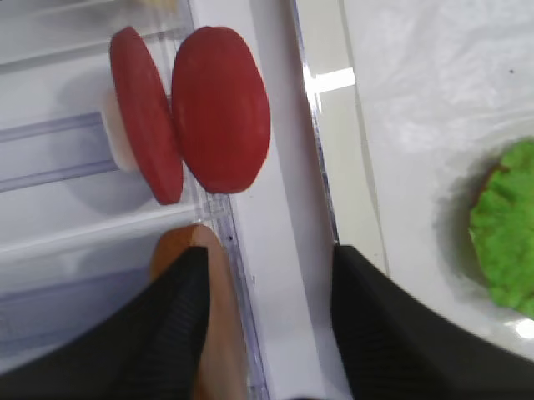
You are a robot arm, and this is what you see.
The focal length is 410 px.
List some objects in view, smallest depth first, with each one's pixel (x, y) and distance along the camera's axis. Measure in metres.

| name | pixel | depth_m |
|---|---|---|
| red tomato slice | [142, 98] | 0.171 |
| red tomato slice | [221, 111] | 0.181 |
| green lettuce | [501, 224] | 0.235 |
| white paper sheet | [445, 86] | 0.248 |
| white plastic tray | [79, 232] | 0.251 |

